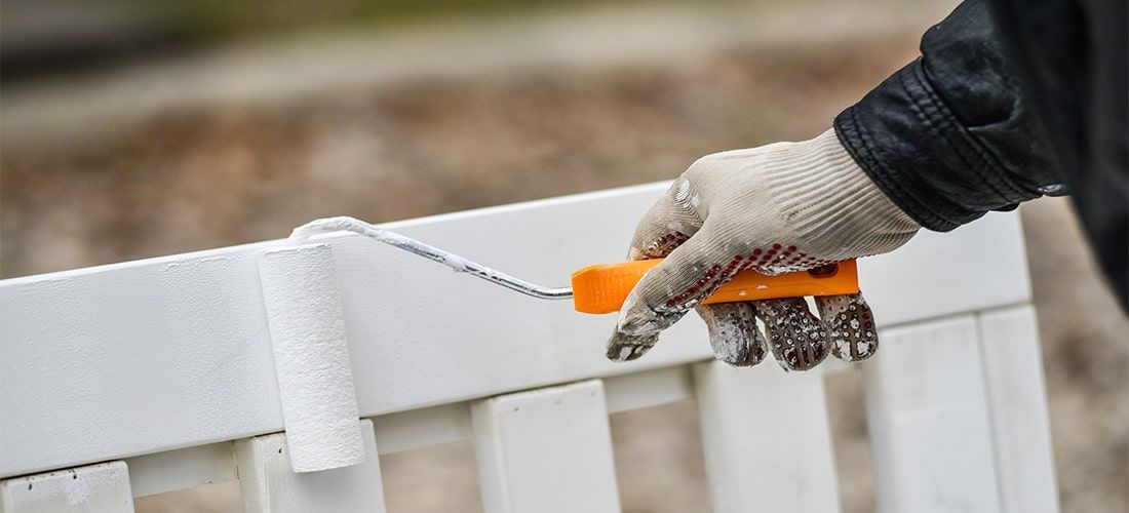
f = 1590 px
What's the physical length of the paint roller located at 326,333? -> 273 mm
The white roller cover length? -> 104 mm
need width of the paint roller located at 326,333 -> 107 mm
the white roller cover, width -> 34 mm
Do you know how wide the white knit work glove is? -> 113 mm
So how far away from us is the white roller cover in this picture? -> 745 mm
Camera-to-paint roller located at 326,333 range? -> 747 mm
